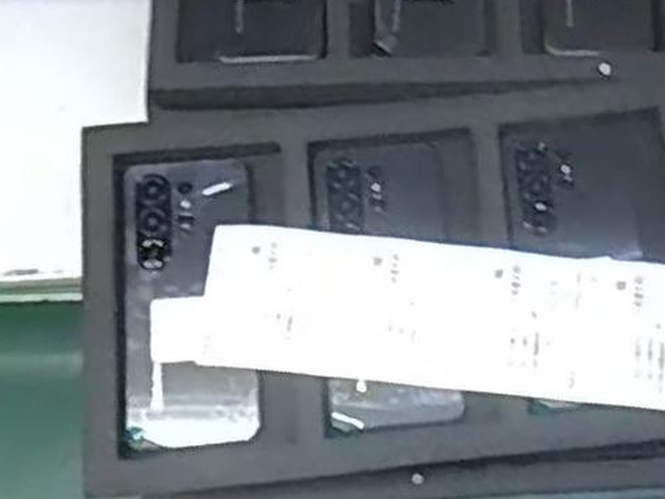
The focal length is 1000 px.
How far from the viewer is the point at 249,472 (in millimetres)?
574

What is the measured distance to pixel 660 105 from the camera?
0.596m

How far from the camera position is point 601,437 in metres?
0.560

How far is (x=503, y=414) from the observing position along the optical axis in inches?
22.31

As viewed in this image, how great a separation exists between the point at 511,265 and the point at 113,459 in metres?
0.253

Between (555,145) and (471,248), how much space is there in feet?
0.275

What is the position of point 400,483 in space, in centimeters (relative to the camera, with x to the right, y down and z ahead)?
(4.0, 13.7, 58.6)

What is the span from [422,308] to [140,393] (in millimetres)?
171

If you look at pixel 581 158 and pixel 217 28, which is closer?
pixel 581 158

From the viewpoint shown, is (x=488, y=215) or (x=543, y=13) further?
(x=543, y=13)

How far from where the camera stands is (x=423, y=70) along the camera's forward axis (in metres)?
0.657

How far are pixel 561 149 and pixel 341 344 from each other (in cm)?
17.8

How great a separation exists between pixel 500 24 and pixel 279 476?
334mm

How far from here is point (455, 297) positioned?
576mm

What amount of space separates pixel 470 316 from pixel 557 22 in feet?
0.754

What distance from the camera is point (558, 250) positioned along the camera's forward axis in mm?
593

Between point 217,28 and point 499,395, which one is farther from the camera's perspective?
point 217,28

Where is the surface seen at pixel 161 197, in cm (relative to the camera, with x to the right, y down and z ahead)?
(-10.2, -3.2, 61.0)

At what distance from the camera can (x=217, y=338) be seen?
58.9cm

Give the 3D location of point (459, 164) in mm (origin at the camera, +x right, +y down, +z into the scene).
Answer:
(77, -52, 601)

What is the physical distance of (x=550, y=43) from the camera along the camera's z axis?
66.8 cm
